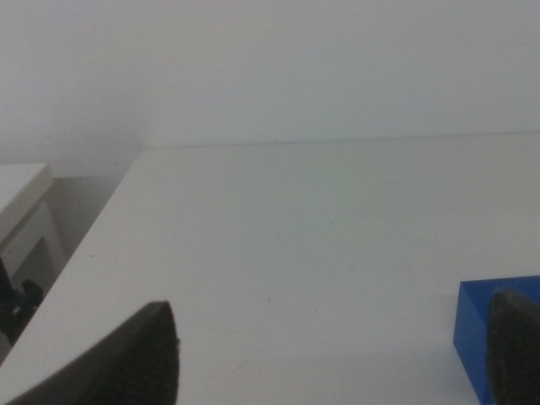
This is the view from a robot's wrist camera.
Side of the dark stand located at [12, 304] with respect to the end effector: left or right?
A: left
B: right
A
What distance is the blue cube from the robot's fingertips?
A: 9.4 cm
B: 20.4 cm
B
